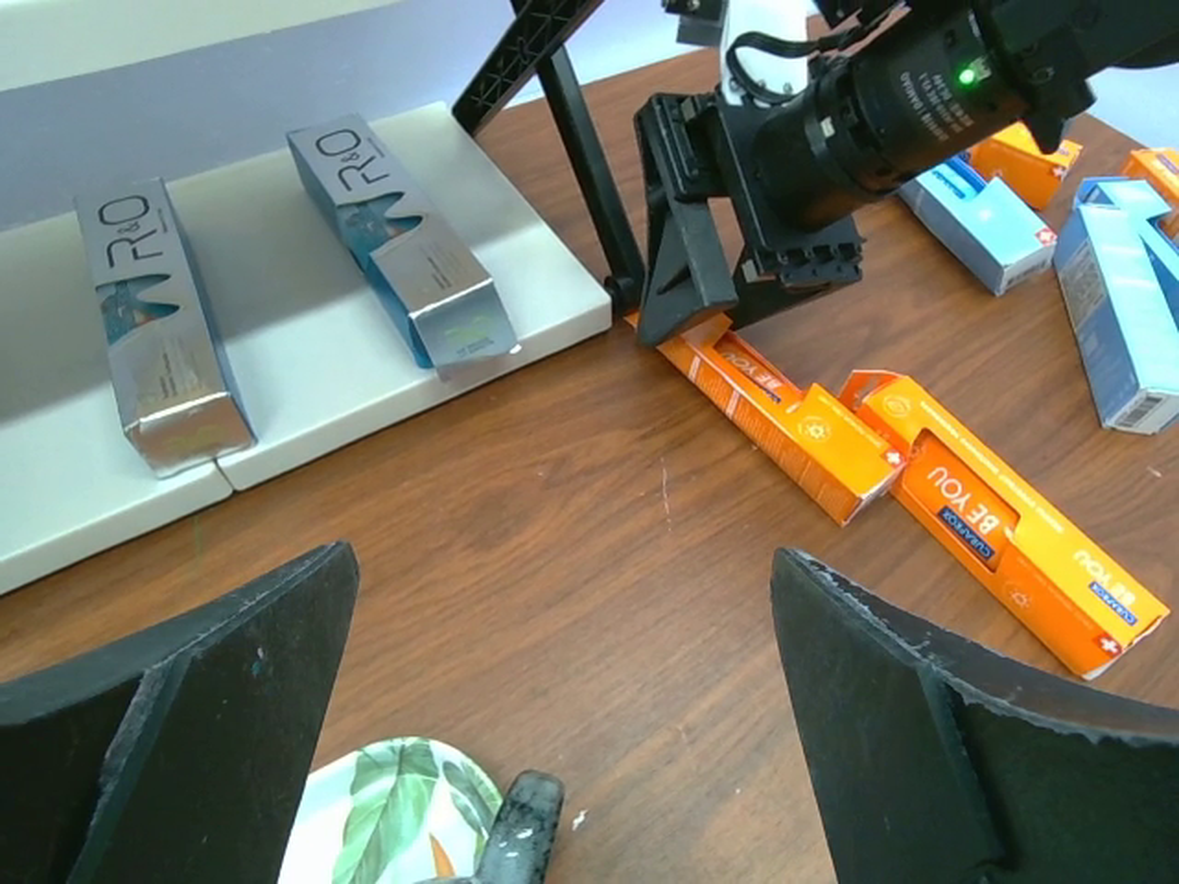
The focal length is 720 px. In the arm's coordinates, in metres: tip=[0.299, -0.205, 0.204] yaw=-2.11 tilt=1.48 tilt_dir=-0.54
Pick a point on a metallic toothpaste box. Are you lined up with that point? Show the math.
Metallic toothpaste box: at (181, 415)
Spot straight below the gripper: (578, 773)
Gap right in the picture ≈ -0.177 m
Gap up in the picture ≈ 0.134 m
Picture right, in the arm's axes = (cos(yaw), sin(yaw)) = (cos(-2.11), sin(-2.11)) = (-0.513, -0.858)
Picture up, in the arm's axes = (-sin(yaw), cos(yaw)) = (0.858, -0.513)
Move = gap right · picture right + gap up · picture up = -0.177 · (-0.513, -0.858) + 0.134 · (0.858, -0.513) = (0.206, 0.083) m
Goal = tip + move = (0.299, -0.205) + (0.206, 0.083) = (0.505, -0.122) m
Distance to move = √(0.206² + 0.083²) = 0.222 m
Lined up (within 0.02 m)? 0.222 ≥ 0.02, so no
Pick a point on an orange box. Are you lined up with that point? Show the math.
Orange box: at (1071, 593)
Spot straight below the gripper: (578, 773)
Gap right in the picture ≈ 0.218 m
Gap up in the picture ≈ 0.064 m
Picture right, in the arm's axes = (cos(yaw), sin(yaw)) = (cos(-2.11), sin(-2.11)) = (-0.513, -0.858)
Picture up, in the arm's axes = (-sin(yaw), cos(yaw)) = (0.858, -0.513)
Move = gap right · picture right + gap up · picture up = 0.218 · (-0.513, -0.858) + 0.064 · (0.858, -0.513) = (-0.057, -0.220) m
Goal = tip + move = (0.299, -0.205) + (-0.057, -0.220) = (0.242, -0.425) m
Distance to move = √((-0.057)² + (-0.220)²) = 0.227 m
Lined up (within 0.02 m)? 0.227 ≥ 0.02, so no
